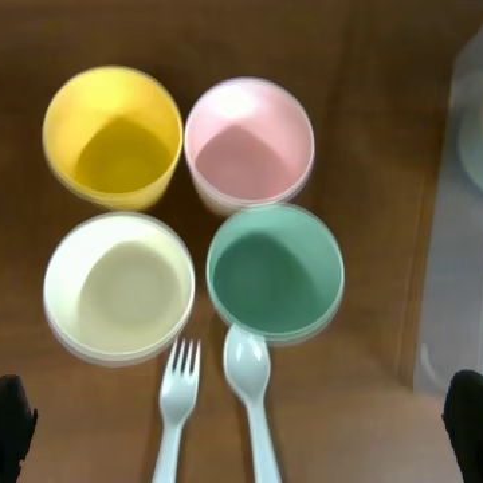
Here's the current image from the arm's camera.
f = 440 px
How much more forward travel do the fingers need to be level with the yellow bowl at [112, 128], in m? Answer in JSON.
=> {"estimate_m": 0.235}
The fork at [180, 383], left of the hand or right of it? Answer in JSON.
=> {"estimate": "left"}
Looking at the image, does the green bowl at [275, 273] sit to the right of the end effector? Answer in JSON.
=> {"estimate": true}
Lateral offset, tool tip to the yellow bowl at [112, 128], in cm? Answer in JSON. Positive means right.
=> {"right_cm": -9.1}
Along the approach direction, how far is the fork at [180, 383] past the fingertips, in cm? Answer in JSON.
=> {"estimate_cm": 15.8}
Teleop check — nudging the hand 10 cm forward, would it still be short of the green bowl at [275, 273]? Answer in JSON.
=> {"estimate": true}
